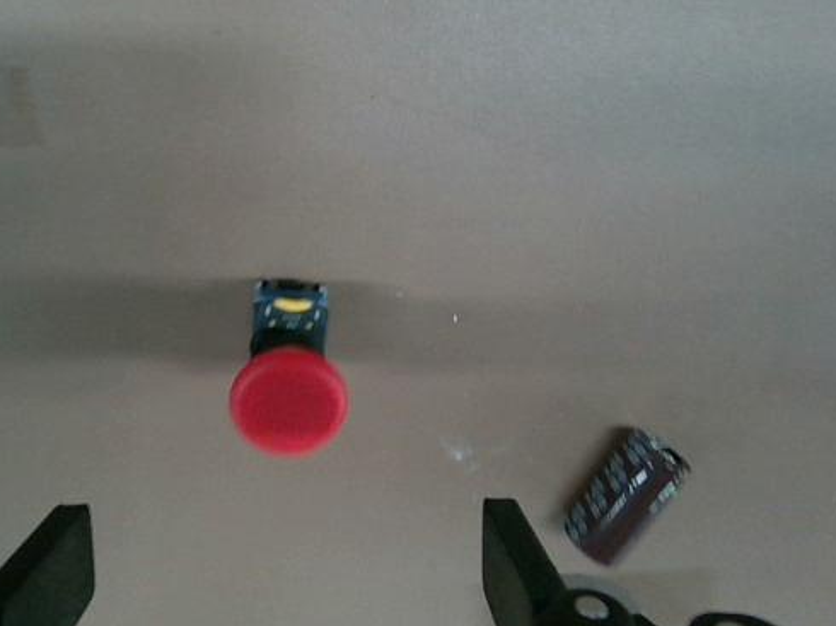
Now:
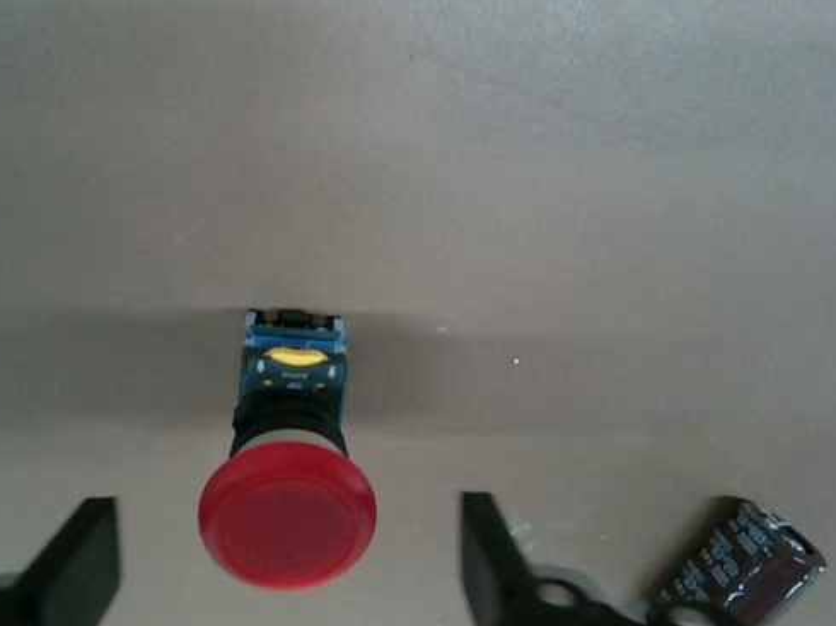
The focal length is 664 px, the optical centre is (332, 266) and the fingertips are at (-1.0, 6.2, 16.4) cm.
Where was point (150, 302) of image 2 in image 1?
[185, 273]
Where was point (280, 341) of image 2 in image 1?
[281, 296]
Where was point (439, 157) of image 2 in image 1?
[393, 168]
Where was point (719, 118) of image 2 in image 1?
[593, 138]
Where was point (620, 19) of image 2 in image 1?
[517, 70]
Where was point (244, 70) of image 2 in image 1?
[254, 107]
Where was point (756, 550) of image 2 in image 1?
[640, 463]
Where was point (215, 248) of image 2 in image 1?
[233, 233]
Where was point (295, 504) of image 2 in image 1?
[293, 390]
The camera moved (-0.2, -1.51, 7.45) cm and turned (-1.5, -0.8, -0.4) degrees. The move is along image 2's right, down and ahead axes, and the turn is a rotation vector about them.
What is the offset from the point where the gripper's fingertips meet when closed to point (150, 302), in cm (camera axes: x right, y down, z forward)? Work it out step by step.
Same point in image 1: (185, 273)
Lens distortion: small
With the camera's turn undone = (185, 273) rotated by (1.5, 0.8, 0.4) degrees = (195, 255)
Disparity in y = 255 − 302 = -47 px
Pixels from centre = 255 − 266 = -11 px
Depth = (focal length × move down − pixels from centre × move ahead) ÷ disparity = (664 × (-1.51) − (-11) × 7.45) ÷ (-47) = (-1002.64 − (-81.95)) ÷ (-47) = -920.69 ÷ (-47) = 19.6 cm
Right of the camera = (x − centre x) × depth ÷ focal length = (150 − 332) × 19.6 ÷ 664 = -5.4 cm
Down from the camera = (y − centre y) × depth ÷ focal length = (302 − 266) × 19.6 ÷ 664 = 1.1 cm
Offset = (right, down, depth) − fingertips = (-5.4, 1.1, 19.6) − (-1.0, 6.2, 16.4) = (-4.4, -5.1, 3.2) cm
Would the fingertips close on that exact spot? no
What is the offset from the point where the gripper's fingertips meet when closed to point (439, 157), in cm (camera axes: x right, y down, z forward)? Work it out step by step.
Same point in image 1: (393, 168)
Lens distortion: small
With the camera's turn undone = (393, 168) rotated by (1.5, 0.8, 0.4) degrees = (403, 150)
Disparity in x = 403 − 439 = -36 px
Pixels from centre = 403 − 332 = 71 px
Depth = (focal length × move right − pixels from centre × move ahead) ÷ disparity = (664 × (-0.2) − 71 × 7.45) ÷ (-36) = (-132.8 − 528.95) ÷ (-36) = -661.75 ÷ (-36) = 18.4 cm
Right of the camera = (x − centre x) × depth ÷ focal length = (439 − 332) × 18.4 ÷ 664 = 3.0 cm
Down from the camera = (y − centre y) × depth ÷ focal length = (157 − 266) × 18.4 ÷ 664 = -3.0 cm
Offset = (right, down, depth) − fingertips = (3.0, -3.0, 18.4) − (-1.0, 6.2, 16.4) = (4.0, -9.2, 2.0) cm
Would the fingertips close on that exact spot? no
